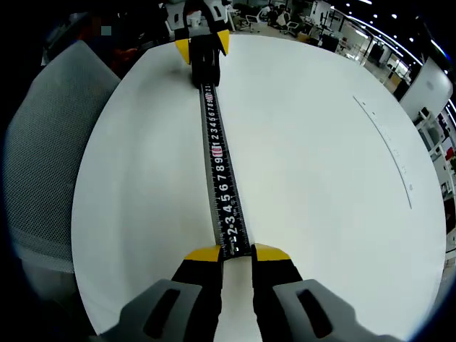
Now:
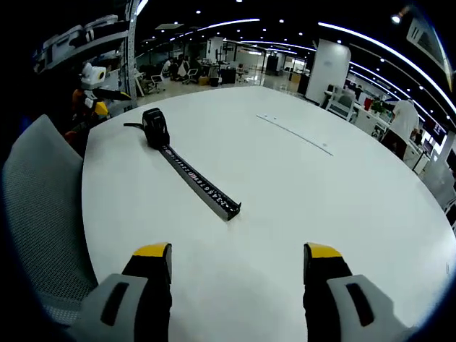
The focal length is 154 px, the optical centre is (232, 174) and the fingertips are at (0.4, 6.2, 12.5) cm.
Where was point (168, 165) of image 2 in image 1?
[198, 116]
